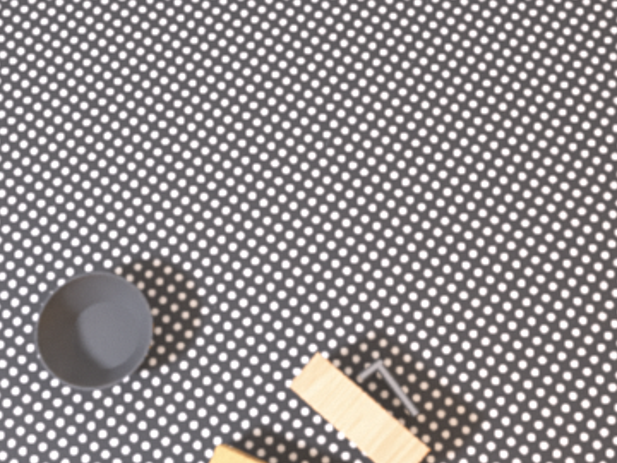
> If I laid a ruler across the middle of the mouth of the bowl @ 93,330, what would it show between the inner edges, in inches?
3.2
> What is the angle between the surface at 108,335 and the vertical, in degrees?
90
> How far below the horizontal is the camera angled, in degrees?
74
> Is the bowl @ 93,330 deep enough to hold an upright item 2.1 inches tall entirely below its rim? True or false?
False
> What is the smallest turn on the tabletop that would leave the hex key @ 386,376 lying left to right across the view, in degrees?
54
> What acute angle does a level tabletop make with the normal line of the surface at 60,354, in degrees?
36
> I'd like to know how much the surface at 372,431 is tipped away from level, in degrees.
0
